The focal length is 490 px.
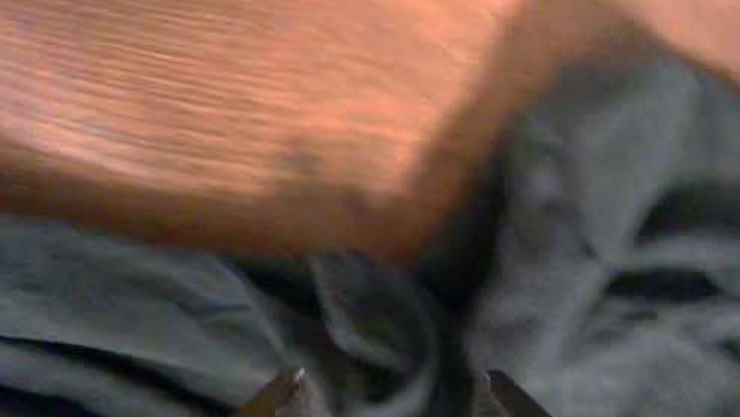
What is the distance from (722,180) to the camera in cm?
17.7

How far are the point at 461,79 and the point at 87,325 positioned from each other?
0.185 m

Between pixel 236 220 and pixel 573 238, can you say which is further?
pixel 236 220

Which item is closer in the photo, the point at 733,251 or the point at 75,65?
the point at 733,251

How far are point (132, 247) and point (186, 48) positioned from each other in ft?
0.286

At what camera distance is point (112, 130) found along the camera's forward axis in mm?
204

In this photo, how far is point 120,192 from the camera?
0.210 meters

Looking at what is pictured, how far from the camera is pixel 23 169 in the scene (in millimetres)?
212

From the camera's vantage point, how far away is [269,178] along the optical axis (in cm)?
20.2

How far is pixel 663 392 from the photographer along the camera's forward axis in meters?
0.196

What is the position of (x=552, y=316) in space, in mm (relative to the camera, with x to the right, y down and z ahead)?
(70, 41, 181)

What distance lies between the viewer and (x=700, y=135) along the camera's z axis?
17.3cm

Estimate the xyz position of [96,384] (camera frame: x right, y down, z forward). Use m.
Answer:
(-0.123, 0.080, 0.221)

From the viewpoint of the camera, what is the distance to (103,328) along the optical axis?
20.7 centimetres

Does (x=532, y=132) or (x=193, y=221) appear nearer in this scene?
(x=532, y=132)

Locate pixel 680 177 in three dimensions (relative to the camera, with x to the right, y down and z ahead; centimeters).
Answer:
(11.8, -1.2, 17.8)

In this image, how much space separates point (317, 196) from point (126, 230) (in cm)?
8.6

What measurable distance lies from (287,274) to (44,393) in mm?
128

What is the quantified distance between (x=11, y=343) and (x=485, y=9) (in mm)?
246

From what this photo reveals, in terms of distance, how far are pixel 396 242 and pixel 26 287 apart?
0.533ft

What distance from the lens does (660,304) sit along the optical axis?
18.7 centimetres
